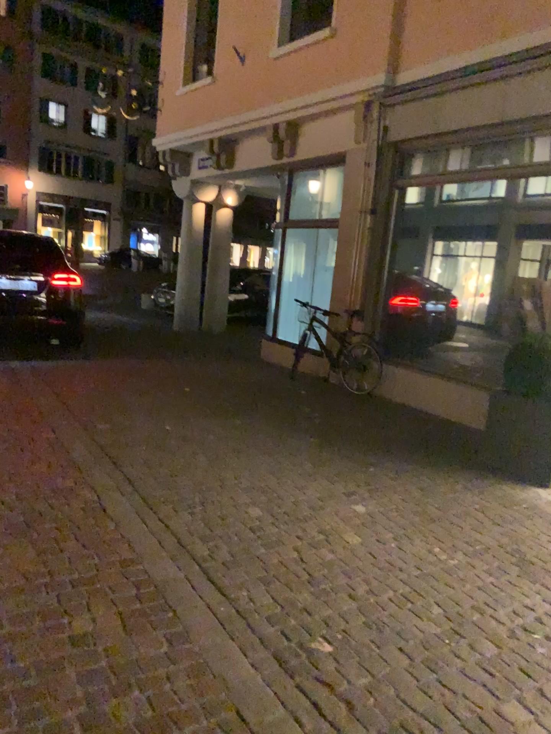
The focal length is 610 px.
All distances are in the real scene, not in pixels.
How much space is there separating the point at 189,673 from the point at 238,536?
1128 millimetres

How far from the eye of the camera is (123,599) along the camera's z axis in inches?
101

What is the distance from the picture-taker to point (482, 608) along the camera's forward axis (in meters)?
2.70

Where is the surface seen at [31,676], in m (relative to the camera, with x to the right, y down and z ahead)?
(-0.81, 1.06, 2.03)

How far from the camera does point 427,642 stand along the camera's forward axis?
2422mm

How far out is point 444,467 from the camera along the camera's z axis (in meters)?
4.58

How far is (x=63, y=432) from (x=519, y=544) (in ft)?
11.0

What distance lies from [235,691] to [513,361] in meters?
3.36

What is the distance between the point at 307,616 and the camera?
2.55 meters

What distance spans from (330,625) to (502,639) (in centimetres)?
70

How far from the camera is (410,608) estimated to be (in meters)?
2.66

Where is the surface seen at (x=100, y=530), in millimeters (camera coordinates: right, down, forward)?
(-910, 898, 3170)

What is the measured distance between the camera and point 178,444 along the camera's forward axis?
4715 millimetres

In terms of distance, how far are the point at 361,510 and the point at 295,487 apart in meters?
0.50

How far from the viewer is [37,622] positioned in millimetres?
2326

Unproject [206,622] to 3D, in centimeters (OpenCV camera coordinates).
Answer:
(-28, 107, 246)

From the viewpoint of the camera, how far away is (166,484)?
390 centimetres
